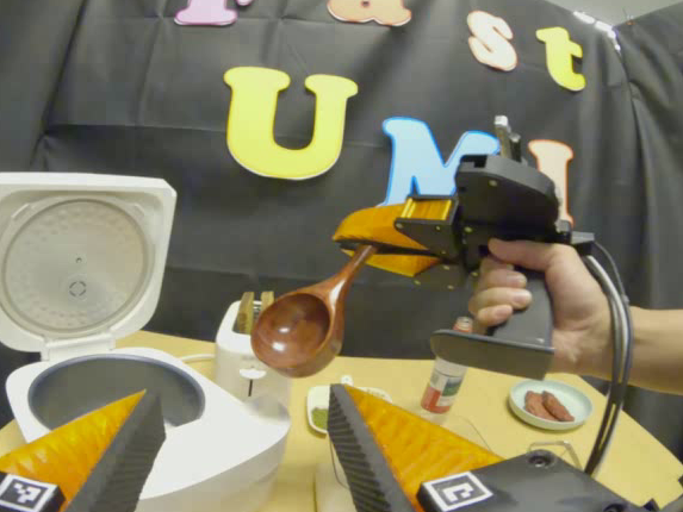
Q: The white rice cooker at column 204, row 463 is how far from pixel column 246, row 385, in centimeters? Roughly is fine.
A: 32cm
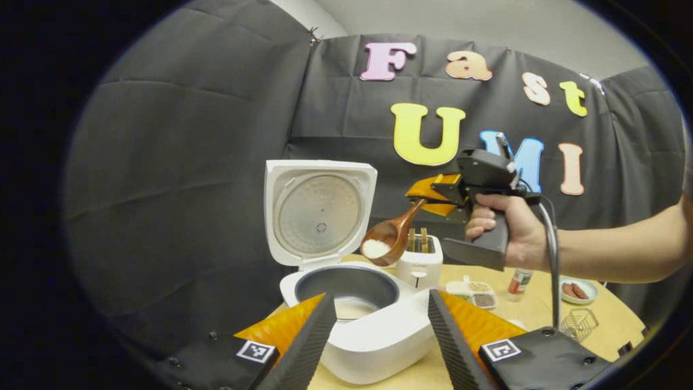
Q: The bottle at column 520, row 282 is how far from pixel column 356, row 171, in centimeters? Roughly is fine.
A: 63cm
